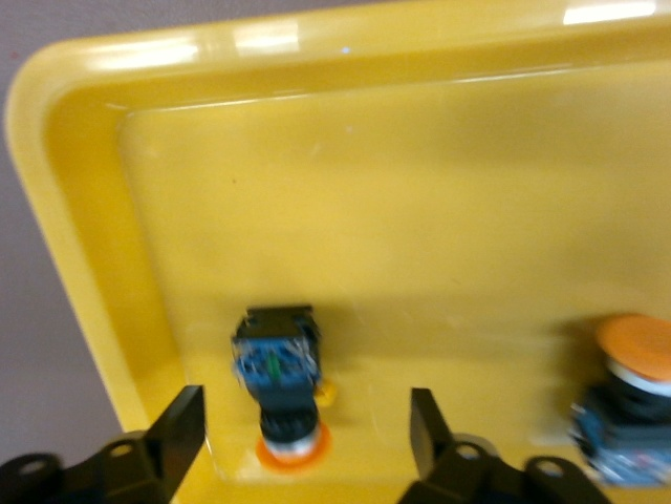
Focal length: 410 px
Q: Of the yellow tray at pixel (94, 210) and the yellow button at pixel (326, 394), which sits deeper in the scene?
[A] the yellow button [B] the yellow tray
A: [A] the yellow button
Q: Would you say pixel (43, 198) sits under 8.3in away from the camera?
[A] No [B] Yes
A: [B] Yes
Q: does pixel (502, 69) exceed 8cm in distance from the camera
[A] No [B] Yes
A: [B] Yes
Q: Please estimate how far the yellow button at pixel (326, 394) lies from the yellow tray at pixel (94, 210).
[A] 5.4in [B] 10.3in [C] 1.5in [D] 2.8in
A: [A] 5.4in
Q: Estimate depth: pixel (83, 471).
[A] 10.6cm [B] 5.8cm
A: [A] 10.6cm
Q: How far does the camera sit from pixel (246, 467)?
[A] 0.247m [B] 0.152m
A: [A] 0.247m
